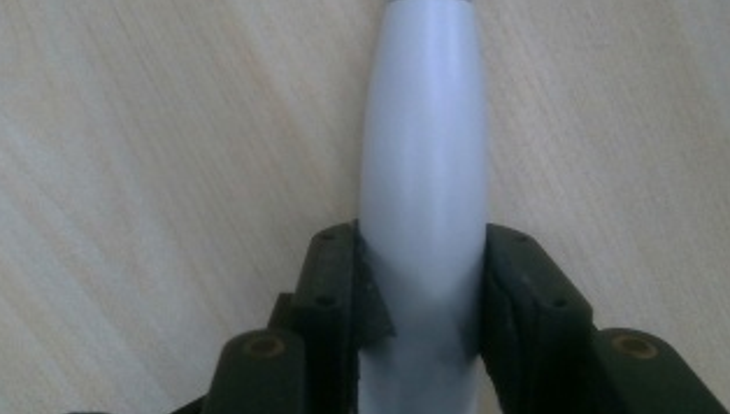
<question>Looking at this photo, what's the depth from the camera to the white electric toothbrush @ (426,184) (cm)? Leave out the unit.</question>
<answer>8.7</answer>
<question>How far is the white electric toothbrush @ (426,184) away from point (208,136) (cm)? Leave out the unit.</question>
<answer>6.7</answer>
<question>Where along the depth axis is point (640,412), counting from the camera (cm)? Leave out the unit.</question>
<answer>5.6</answer>
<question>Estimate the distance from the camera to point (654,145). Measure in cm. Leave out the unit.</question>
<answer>13.0</answer>
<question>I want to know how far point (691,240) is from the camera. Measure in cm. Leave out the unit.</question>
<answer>13.4</answer>
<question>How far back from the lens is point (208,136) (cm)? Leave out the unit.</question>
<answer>13.0</answer>
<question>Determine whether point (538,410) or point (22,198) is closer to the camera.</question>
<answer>point (538,410)</answer>
